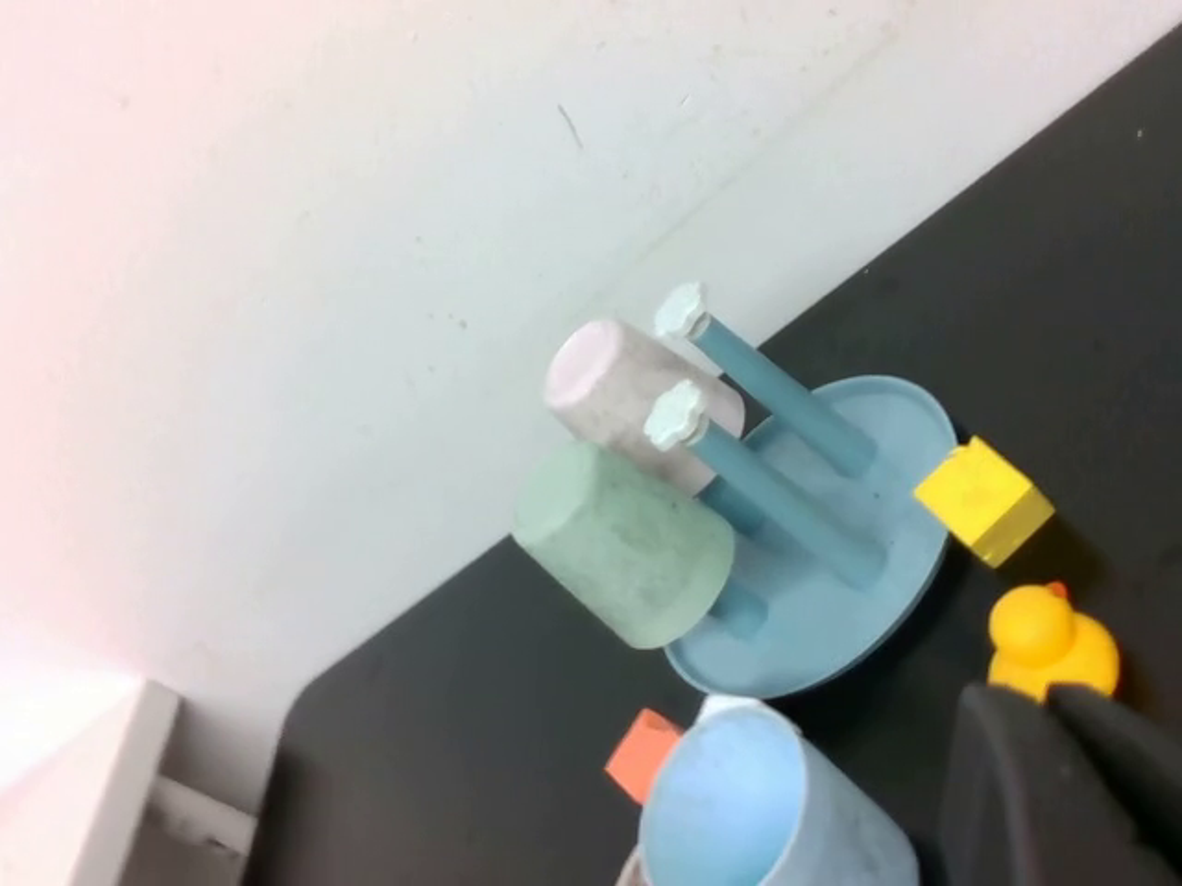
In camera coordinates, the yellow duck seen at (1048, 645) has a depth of 35 centimetres.
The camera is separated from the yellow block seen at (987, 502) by 40 centimetres.
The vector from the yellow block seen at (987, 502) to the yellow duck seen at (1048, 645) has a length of 6 centimetres.
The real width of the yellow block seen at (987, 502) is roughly 4 centimetres.
